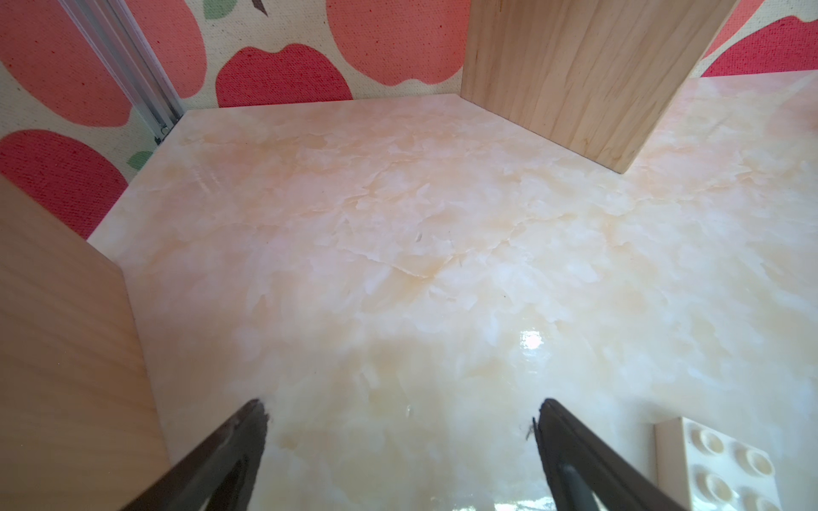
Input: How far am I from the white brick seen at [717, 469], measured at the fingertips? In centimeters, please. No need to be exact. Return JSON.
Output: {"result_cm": 14}
